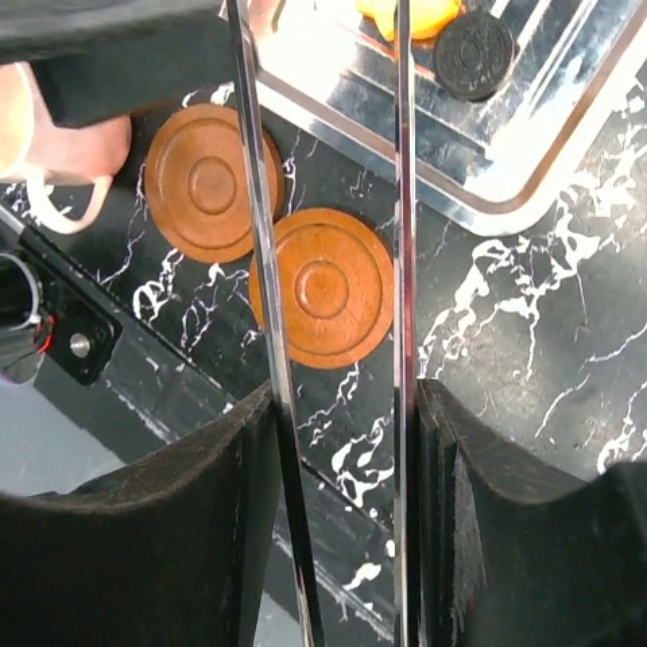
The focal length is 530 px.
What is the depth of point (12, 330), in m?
0.447
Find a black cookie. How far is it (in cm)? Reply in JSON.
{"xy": [475, 47], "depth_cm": 29.9}
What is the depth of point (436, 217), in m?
0.338
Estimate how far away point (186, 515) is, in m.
0.066
